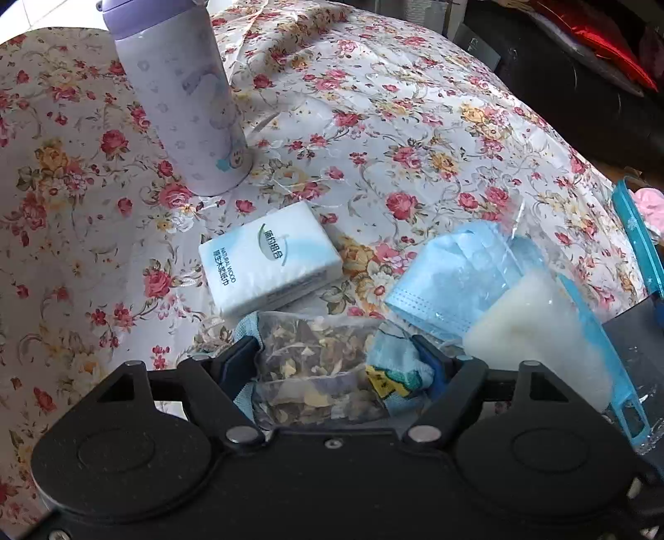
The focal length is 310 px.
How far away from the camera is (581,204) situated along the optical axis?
222 mm

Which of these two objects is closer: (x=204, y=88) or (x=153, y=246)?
(x=204, y=88)

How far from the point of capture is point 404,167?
0.227 metres

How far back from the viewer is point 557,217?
0.210 meters

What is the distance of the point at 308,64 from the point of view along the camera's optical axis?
0.311 m

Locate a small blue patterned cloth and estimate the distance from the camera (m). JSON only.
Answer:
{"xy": [399, 365], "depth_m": 0.112}

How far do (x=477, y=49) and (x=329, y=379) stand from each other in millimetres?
987

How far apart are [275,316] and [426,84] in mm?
295

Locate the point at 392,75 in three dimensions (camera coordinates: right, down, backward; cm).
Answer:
(6.6, -21.9, -29.7)

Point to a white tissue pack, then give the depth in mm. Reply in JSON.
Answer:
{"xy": [270, 257], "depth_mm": 161}

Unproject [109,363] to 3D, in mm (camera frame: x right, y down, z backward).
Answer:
(-146, 61, -155)

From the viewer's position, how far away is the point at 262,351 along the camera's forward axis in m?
0.121

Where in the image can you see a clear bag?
(448, 274)

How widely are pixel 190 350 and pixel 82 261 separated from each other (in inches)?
3.87

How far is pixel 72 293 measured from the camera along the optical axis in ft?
0.481

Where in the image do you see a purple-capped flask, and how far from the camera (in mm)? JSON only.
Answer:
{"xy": [183, 104], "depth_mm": 152}

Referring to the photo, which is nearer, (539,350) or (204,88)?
(539,350)

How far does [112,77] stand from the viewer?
0.629 ft

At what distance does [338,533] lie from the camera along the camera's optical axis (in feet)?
0.114

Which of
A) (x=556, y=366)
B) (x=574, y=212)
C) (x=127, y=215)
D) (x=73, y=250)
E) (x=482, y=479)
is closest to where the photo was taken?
(x=482, y=479)

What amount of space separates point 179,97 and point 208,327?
14.0cm
